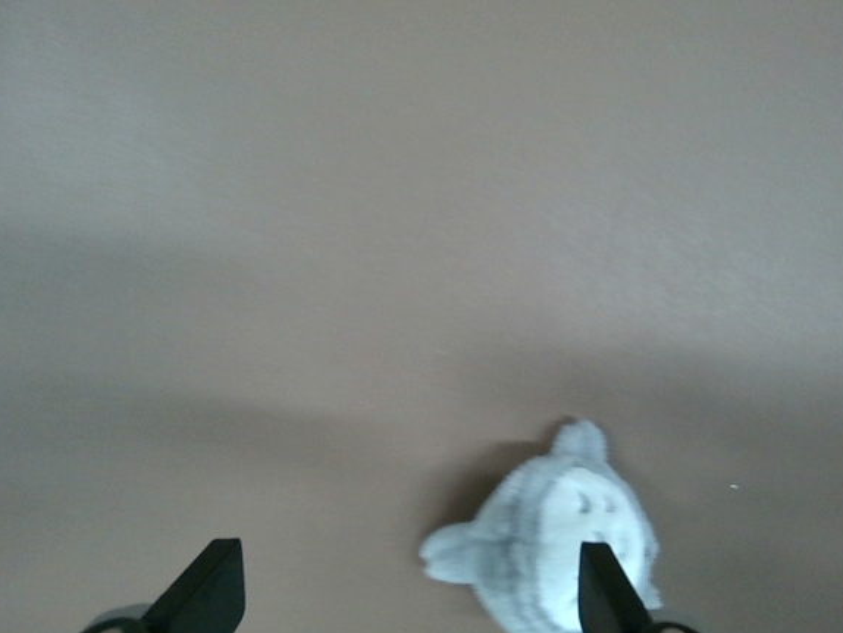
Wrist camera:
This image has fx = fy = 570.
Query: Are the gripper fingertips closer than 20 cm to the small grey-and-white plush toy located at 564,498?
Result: yes
